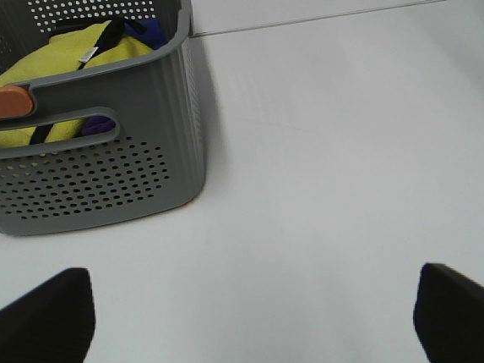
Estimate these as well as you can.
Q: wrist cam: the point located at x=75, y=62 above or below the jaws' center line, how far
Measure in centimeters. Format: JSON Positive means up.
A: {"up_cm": 3.5}
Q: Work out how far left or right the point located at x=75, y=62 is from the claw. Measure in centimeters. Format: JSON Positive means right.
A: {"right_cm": -18.5}
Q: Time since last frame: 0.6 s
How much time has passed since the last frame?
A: It has been 0.6 seconds since the last frame.
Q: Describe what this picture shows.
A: A grey plastic basket holding yellow, black and dark blue fabric sits on a plain white surface, with two dark gripper tips at the lower corners.
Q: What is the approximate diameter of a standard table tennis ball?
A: About 40 millimetres
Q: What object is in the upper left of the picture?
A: A grey plastic basket
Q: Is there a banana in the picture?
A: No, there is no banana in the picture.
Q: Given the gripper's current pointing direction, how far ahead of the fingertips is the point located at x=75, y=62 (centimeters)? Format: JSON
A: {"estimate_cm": 36.8}
